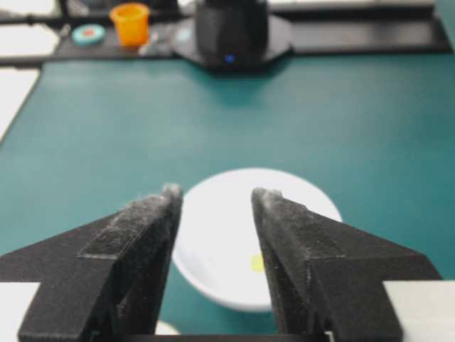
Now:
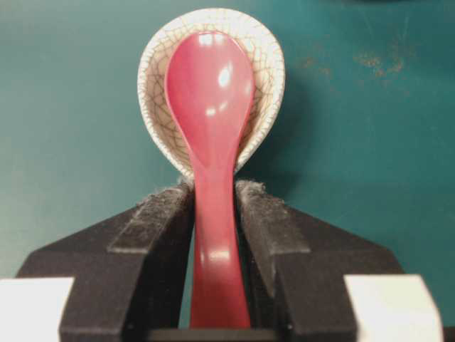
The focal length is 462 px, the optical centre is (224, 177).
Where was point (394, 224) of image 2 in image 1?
out of view
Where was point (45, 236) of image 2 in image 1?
out of view
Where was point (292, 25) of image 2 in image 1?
[202, 319]
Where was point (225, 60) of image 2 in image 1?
out of view
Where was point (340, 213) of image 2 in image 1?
out of view
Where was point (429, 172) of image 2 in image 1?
out of view
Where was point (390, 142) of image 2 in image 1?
out of view
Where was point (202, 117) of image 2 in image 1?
out of view
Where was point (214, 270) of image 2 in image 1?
out of view
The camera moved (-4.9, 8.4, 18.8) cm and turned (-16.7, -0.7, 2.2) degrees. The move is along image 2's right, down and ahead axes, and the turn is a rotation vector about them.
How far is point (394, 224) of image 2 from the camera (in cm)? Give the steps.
In image 1: out of view, so can't triangulate
Estimated depth ≈ 18.7 cm
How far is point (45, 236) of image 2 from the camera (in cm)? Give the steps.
In image 1: out of view, so can't triangulate
Estimated depth ≈ 19.3 cm
